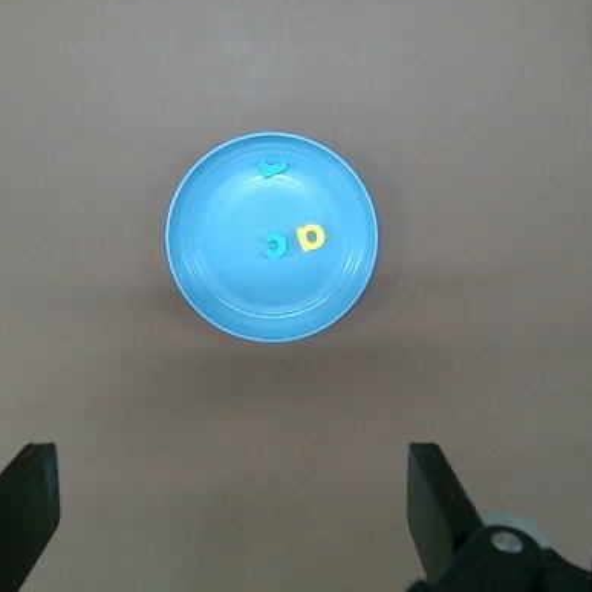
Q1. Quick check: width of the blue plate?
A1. about 19.5 cm

